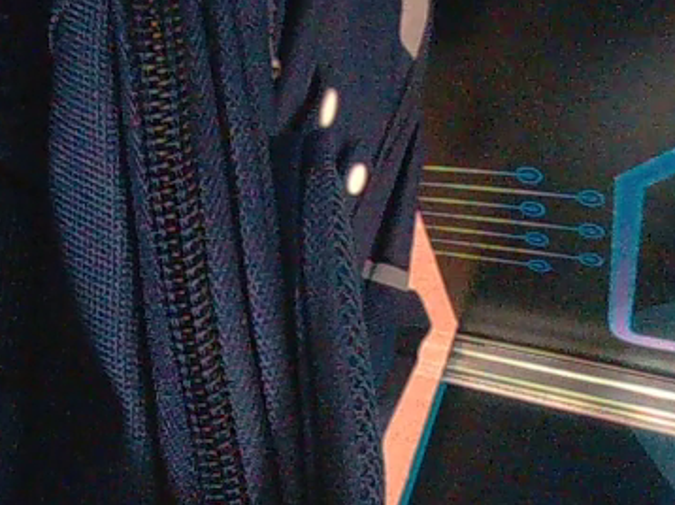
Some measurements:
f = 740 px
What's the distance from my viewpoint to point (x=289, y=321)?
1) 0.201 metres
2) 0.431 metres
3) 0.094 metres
3)
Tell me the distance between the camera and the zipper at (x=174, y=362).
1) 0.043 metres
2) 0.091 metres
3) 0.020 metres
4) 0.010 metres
2)
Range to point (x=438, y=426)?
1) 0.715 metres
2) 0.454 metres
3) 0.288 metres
1)
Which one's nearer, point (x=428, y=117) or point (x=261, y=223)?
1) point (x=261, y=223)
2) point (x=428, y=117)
1)
